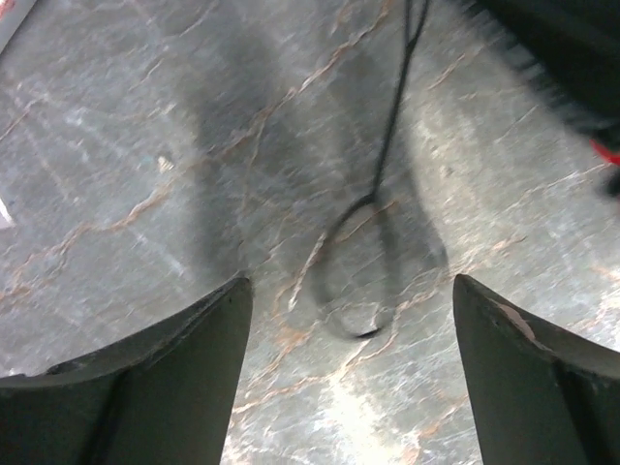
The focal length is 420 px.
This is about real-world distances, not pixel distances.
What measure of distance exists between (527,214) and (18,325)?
18.8 centimetres

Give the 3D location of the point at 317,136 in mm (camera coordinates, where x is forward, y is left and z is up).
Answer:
(134, -3, 31)

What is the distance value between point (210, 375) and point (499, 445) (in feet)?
0.244

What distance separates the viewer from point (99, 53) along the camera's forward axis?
0.126 metres

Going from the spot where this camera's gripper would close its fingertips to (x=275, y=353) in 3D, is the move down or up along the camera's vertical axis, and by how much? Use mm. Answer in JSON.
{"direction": "down", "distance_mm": 28}

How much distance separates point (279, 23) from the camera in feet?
0.401

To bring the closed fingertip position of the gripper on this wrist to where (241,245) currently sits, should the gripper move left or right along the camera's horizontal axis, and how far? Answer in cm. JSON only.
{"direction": "left", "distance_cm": 3.8}

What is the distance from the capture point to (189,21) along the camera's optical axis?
123mm

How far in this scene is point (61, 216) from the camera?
0.477ft

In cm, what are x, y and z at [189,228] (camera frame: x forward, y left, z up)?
(14.7, 4.0, 0.1)

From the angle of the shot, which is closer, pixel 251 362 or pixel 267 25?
pixel 267 25

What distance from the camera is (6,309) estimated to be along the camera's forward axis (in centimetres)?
15.9

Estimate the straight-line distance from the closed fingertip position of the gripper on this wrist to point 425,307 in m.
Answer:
0.034

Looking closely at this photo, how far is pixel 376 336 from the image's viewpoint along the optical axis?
0.164 metres

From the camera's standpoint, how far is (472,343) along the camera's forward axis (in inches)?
4.74

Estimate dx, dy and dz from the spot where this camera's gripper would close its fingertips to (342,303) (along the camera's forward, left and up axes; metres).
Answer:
(0.010, 0.002, -0.008)

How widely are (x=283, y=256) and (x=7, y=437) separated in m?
0.102

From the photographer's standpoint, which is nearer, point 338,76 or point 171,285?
point 338,76

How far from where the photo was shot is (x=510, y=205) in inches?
5.63

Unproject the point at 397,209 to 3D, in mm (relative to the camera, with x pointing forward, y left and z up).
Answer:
(144, -31, 8)

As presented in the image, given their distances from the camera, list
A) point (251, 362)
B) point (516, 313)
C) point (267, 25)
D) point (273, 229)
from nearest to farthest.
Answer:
1. point (516, 313)
2. point (267, 25)
3. point (273, 229)
4. point (251, 362)

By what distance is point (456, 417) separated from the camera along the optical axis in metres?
0.181

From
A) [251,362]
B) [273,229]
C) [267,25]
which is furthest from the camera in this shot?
[251,362]

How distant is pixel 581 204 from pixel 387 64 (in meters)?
0.087

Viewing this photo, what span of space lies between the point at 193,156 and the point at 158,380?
76mm

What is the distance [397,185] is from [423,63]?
3.9 centimetres
